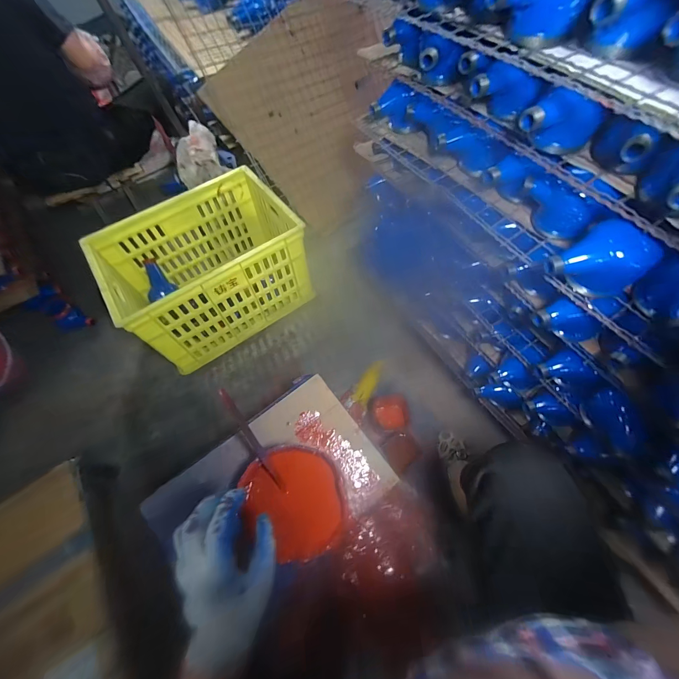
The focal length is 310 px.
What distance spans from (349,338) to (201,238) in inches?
22.50

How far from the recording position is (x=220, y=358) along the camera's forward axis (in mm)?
972

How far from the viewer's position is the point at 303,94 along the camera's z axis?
1045mm

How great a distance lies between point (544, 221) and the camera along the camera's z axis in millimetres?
478

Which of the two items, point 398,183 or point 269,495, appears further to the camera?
point 398,183

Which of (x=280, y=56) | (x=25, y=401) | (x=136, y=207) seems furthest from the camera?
(x=136, y=207)

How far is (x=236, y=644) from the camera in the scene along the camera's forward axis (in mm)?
291

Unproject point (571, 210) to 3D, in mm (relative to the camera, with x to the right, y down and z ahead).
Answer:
(324, -180, 438)

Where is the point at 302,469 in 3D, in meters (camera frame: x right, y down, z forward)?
(-0.064, 0.226, 0.544)

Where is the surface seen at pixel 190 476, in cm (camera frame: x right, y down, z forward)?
(-25.7, 23.6, 54.0)

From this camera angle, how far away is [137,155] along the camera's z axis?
3.618ft

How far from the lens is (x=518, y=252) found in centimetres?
47.5

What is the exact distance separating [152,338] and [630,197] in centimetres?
91.9

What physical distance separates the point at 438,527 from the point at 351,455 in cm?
30.1

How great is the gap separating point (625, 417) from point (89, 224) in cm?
156.8

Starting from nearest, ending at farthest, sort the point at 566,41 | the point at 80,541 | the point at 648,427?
the point at 566,41, the point at 648,427, the point at 80,541

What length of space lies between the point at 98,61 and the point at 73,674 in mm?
1526

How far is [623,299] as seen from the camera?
0.436 meters

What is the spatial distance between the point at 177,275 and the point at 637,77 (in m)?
1.110

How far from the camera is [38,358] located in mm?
946

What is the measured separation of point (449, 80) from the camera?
52.8 cm

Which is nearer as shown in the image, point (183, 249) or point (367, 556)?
point (367, 556)

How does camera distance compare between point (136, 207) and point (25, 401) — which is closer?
point (25, 401)
